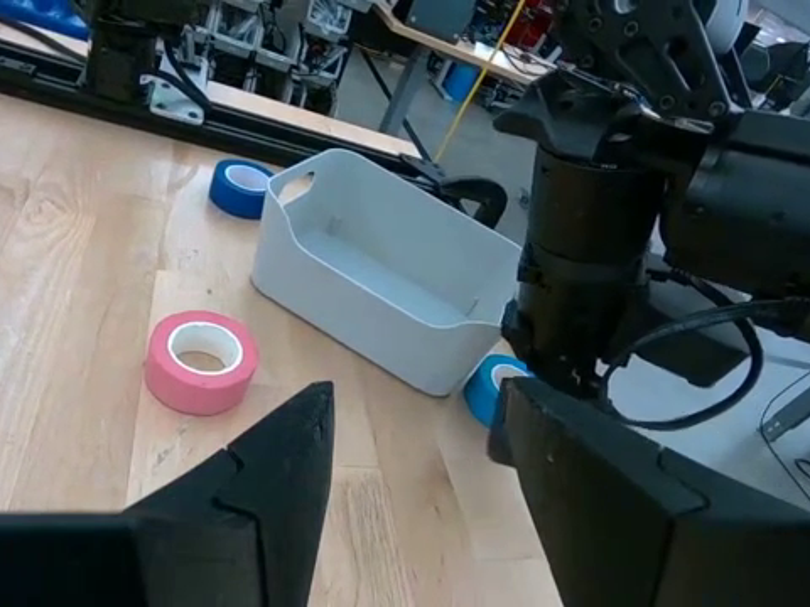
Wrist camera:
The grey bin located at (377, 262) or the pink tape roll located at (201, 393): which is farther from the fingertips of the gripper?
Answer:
grey bin
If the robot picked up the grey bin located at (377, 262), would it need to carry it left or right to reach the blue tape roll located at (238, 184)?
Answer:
left
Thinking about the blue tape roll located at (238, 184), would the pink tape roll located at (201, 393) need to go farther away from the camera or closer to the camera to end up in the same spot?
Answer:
farther
